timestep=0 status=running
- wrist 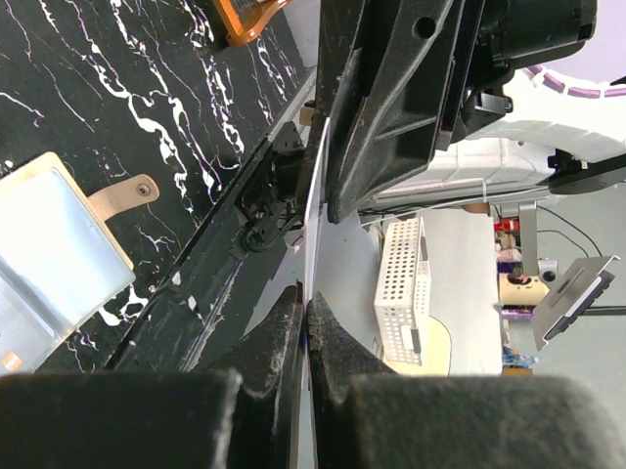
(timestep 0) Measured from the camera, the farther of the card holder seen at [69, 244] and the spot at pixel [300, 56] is the spot at pixel [300, 56].
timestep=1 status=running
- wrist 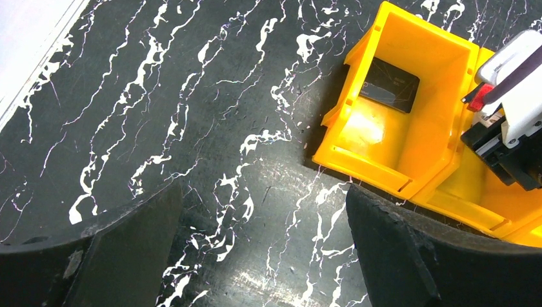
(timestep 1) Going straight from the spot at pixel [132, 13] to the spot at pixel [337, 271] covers 394 millimeters.
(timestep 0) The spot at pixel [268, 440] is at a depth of 53 millimeters.
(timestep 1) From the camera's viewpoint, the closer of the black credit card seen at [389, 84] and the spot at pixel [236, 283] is the spot at pixel [236, 283].
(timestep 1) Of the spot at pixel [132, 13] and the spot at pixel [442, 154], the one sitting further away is the spot at pixel [132, 13].
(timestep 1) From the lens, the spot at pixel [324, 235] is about 326 millimeters away.
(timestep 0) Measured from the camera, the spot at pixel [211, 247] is 436 millimeters away.
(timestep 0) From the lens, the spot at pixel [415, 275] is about 887 millimeters away.
